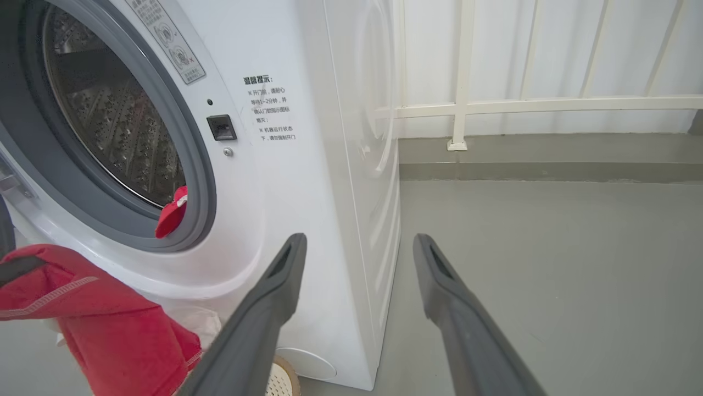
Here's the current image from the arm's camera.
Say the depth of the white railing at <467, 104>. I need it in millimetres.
From the lens, the white railing at <467, 104> is about 918 millimetres away.
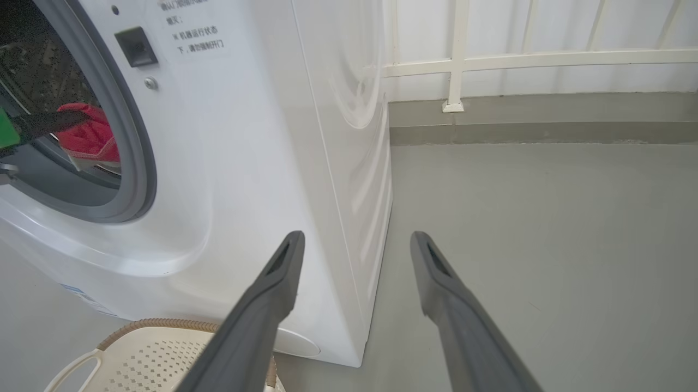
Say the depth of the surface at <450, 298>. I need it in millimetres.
From the lens, the surface at <450, 298> is about 69 millimetres away.
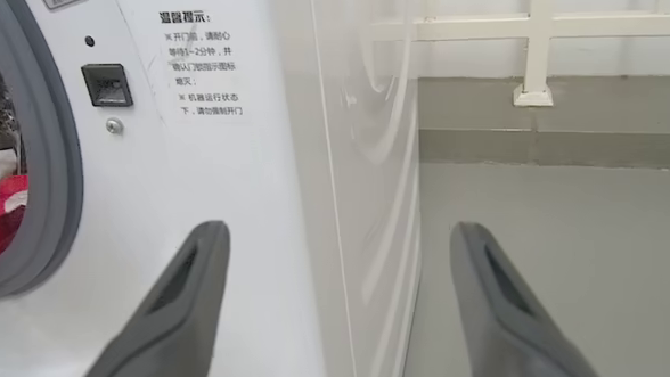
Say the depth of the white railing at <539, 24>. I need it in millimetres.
From the lens, the white railing at <539, 24> is about 972 millimetres away.
